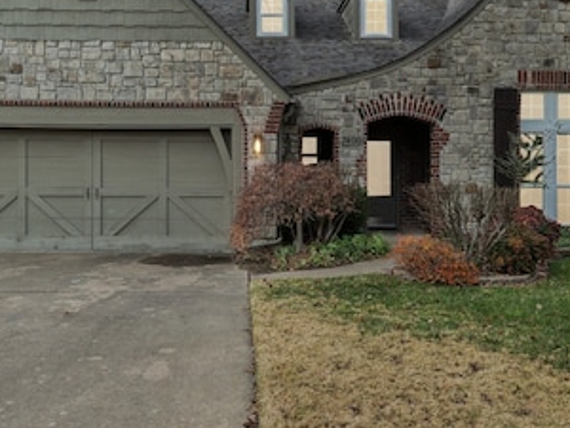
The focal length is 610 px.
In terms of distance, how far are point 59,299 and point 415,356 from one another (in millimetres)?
4728

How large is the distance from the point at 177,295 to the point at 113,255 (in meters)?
3.75

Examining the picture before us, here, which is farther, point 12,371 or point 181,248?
point 181,248

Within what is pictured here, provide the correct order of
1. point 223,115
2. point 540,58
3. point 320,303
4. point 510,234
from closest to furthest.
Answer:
point 320,303 → point 510,234 → point 223,115 → point 540,58

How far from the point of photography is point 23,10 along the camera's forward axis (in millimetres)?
11032

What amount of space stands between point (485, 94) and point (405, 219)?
401 centimetres

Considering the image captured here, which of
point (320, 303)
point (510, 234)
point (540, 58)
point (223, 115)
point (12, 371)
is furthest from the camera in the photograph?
point (540, 58)

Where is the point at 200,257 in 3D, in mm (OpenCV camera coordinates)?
(-1577, 778, 11495)

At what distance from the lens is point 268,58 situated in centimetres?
1445

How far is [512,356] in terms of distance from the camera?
17.9ft

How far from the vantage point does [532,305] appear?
7313 mm

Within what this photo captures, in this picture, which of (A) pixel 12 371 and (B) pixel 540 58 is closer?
(A) pixel 12 371

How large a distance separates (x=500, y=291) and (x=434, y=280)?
892mm

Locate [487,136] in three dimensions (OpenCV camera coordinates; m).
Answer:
(4.44, -1.75, 13.61)

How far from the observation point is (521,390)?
15.3 feet

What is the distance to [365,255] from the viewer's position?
35.2ft

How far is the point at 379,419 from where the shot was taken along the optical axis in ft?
13.6

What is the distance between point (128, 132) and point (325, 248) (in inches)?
179

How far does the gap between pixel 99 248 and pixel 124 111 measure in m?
2.75

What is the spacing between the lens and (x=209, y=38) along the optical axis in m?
11.4

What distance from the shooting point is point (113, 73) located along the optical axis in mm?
11325

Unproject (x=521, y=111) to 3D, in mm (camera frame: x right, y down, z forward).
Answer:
(5266, -2321, 13759)

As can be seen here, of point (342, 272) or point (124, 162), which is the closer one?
point (342, 272)
